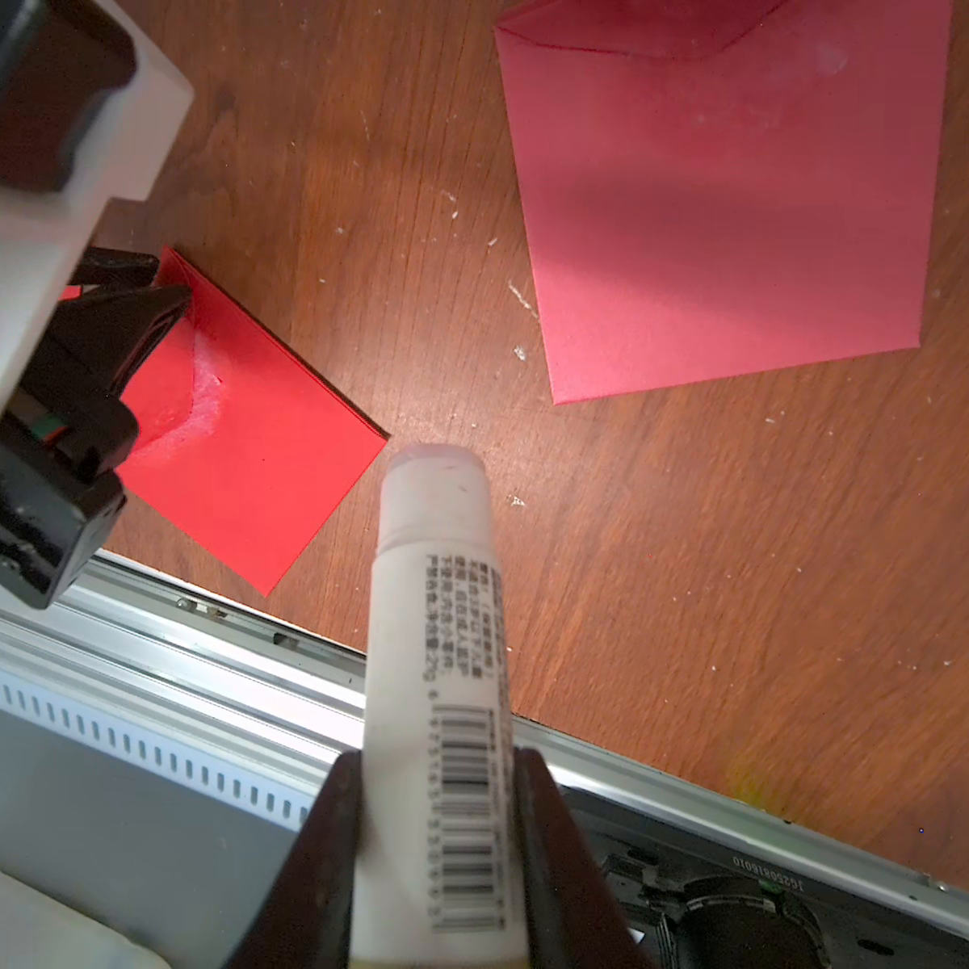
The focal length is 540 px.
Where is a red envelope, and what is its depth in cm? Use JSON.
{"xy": [727, 132], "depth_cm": 15.1}
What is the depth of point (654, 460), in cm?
19.3
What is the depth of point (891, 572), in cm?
18.9
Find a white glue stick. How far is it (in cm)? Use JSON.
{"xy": [436, 870], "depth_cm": 6.8}
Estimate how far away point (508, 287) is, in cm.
18.1
